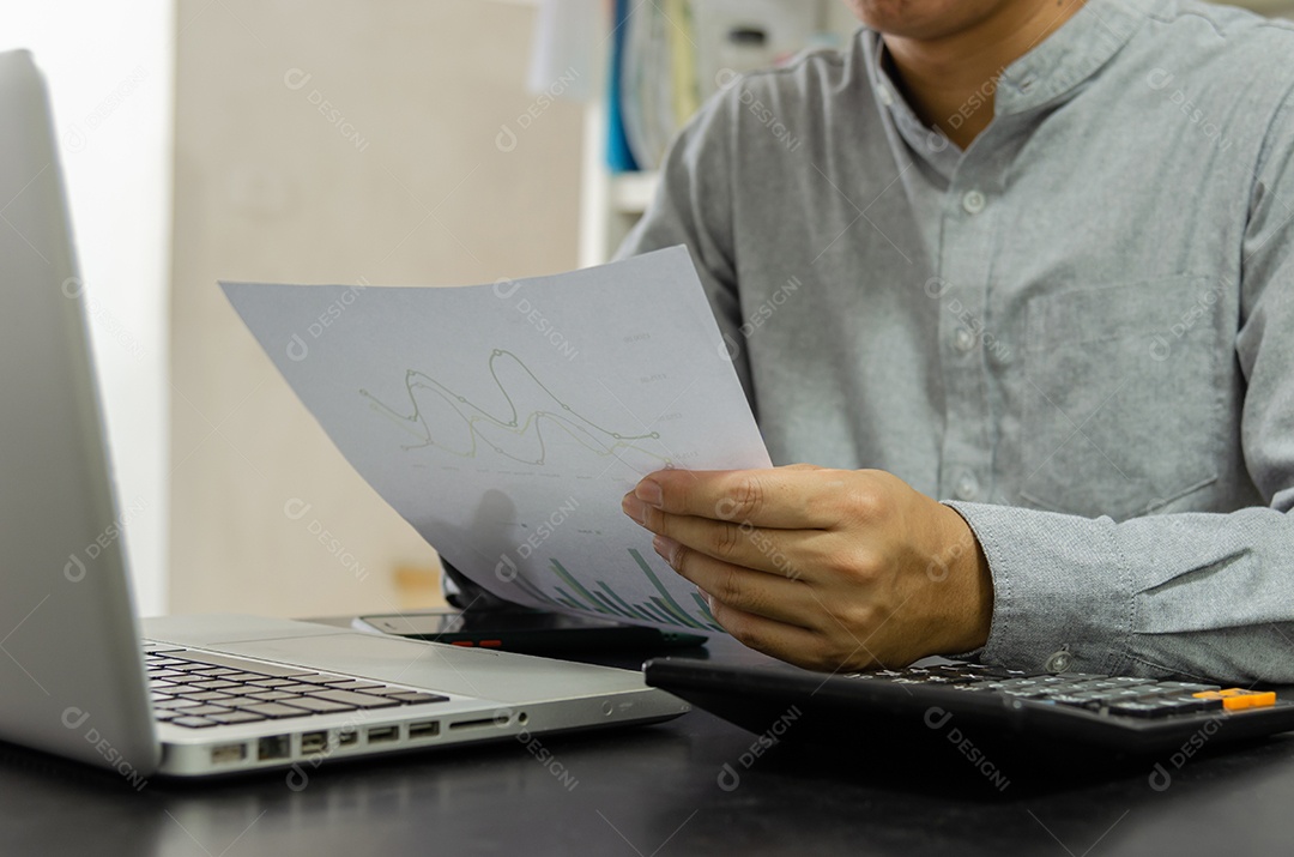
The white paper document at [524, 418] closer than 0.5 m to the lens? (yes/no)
No.

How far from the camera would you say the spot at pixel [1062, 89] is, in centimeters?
Approximately 108.1 cm.

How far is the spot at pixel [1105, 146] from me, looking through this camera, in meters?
Approximately 1.085 m.

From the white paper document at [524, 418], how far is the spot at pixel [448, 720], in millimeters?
Approximately 137 mm.

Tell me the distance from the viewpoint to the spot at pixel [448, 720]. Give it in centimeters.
Approximately 63.6 cm.

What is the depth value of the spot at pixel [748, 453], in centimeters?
Approximately 70.2 cm.

